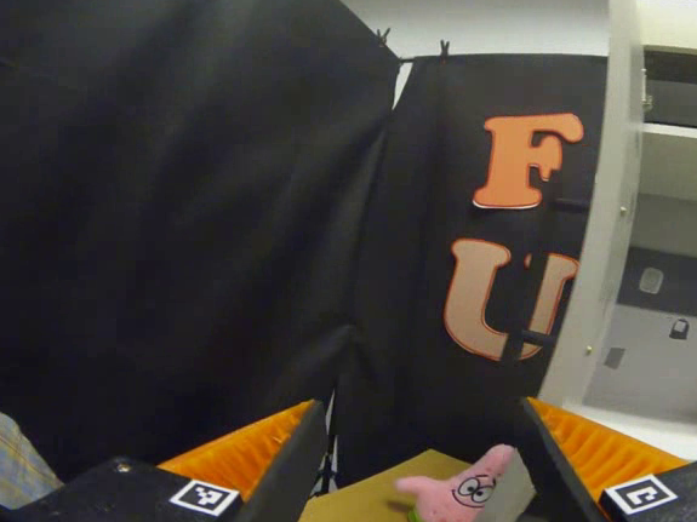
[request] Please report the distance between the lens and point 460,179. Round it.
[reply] Point 460,179 sits about 95 centimetres away.
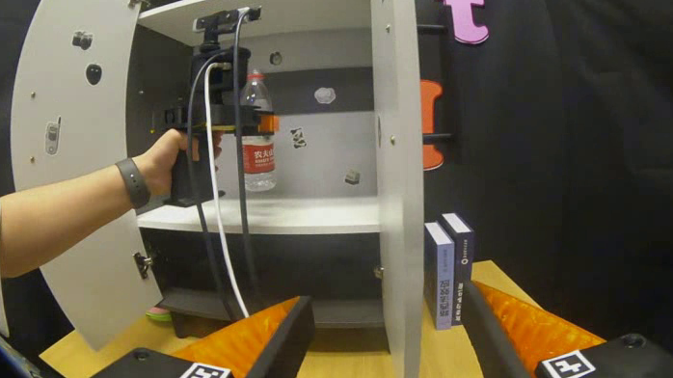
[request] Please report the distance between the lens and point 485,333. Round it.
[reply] Point 485,333 sits about 10 centimetres away.
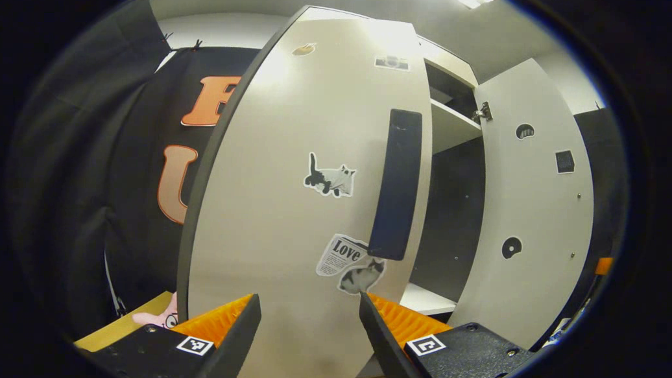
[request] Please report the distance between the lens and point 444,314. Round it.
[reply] Point 444,314 sits about 32 centimetres away.
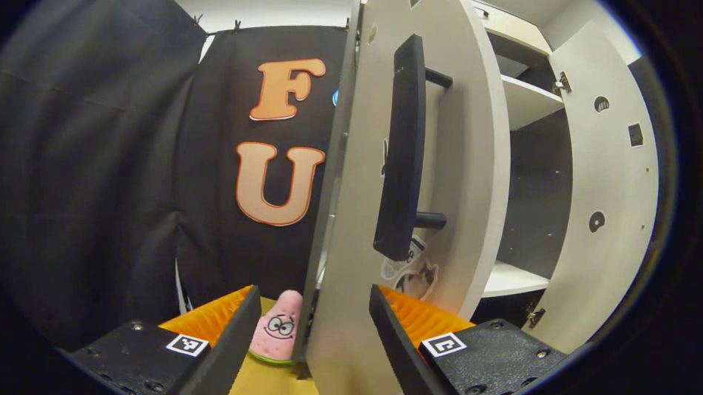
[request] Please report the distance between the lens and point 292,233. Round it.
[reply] Point 292,233 sits about 76 centimetres away.
